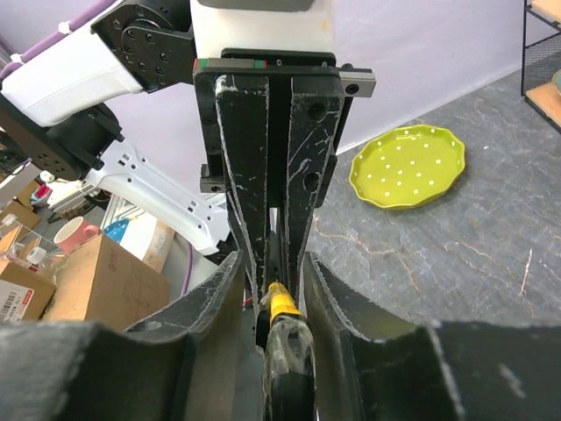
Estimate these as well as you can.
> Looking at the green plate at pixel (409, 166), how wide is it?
19 centimetres
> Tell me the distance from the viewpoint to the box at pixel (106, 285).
55 centimetres
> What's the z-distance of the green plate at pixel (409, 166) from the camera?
61 centimetres
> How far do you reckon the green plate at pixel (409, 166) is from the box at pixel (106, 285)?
55 centimetres
